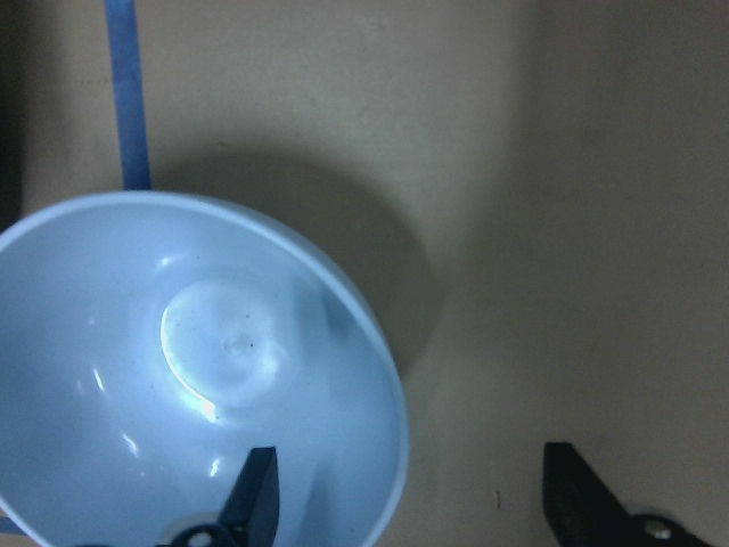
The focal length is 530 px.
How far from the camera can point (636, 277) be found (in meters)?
0.177

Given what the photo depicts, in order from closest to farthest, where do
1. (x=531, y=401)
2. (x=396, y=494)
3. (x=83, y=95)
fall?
(x=396, y=494) → (x=83, y=95) → (x=531, y=401)

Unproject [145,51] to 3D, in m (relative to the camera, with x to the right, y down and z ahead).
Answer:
(-0.070, -0.071, 0.167)

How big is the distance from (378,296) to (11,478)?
131 mm

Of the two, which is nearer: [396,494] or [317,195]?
[396,494]

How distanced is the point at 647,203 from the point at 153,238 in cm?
15.8

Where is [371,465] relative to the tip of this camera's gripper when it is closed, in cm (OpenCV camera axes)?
(-1.1, 0.3, 0.7)

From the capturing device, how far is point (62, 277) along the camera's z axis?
0.163m

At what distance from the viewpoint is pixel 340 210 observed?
0.585 ft

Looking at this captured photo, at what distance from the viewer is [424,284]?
18.4 cm

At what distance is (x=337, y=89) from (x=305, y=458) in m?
0.128

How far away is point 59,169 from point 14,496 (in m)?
0.108

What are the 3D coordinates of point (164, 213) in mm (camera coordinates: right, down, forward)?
(-61, -19, 158)

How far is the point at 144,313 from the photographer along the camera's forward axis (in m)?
0.190

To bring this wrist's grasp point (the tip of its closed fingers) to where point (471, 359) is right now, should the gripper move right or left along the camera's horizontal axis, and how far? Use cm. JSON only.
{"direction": "right", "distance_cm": 2.5}

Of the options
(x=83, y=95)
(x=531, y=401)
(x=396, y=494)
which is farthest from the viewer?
(x=531, y=401)

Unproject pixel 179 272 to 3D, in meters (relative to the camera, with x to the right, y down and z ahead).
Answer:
(-0.065, -0.001, 0.184)

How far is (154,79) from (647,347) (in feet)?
0.619

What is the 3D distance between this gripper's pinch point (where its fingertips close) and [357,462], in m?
0.021

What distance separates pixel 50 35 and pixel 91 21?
0.050 ft

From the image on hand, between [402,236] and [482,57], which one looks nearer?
[482,57]

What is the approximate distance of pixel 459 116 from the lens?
6.49 inches

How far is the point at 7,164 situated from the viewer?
0.184 meters

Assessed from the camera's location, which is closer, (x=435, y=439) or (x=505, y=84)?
(x=505, y=84)

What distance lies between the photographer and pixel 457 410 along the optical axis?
20.0cm

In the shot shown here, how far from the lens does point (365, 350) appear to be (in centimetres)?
17.5

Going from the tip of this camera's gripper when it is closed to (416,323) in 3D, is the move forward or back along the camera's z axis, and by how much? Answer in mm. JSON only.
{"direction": "forward", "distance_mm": 30}
